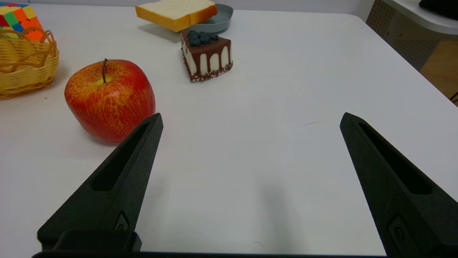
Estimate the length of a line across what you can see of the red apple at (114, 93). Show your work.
Actual size ≈ 7.4 cm
Edge pixels: (79, 122), (142, 72)
Size in the image = √((142 - 79)² + (122 - 72)²) = 80 px
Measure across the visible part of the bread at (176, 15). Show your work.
Actual size ≈ 14.3 cm
Edge pixels: (137, 15), (212, 15)
Size in the image = 212 - 137 = 75 px
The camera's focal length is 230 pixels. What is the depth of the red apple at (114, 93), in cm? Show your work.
Depth = focal length × actual size / size in the image = 230 × 7.4 / 80 = 21.3 cm
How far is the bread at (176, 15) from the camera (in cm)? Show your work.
Depth = focal length × actual size / size in the image = 230 × 14.3 / 75 = 43.9 cm
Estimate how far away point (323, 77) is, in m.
0.348
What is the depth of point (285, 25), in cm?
49.8
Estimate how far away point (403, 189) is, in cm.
7.2
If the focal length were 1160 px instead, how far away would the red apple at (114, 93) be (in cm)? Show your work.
Depth = focal length × actual size / size in the image = 1160 × 7.4 / 80 = 107.3 cm
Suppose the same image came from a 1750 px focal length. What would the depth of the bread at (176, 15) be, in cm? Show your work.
Depth = focal length × actual size / size in the image = 1750 × 14.3 / 75 = 333.7 cm
